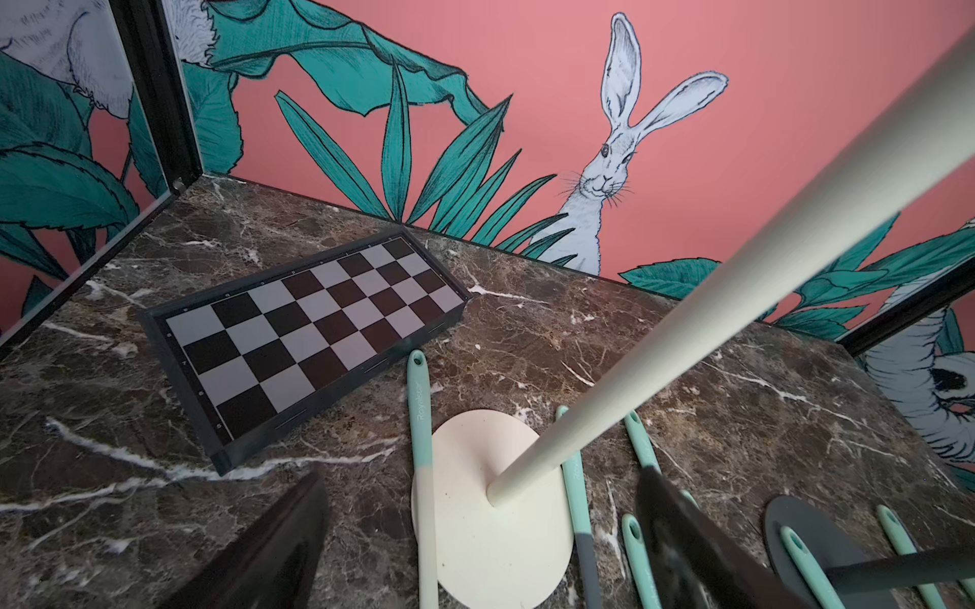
longest side of the chessboard case near 228,451 (meters) = 0.244
width of the chessboard case near 228,451 (meters) = 0.129
camera range to the chessboard case near 228,451 (meters) = 0.221
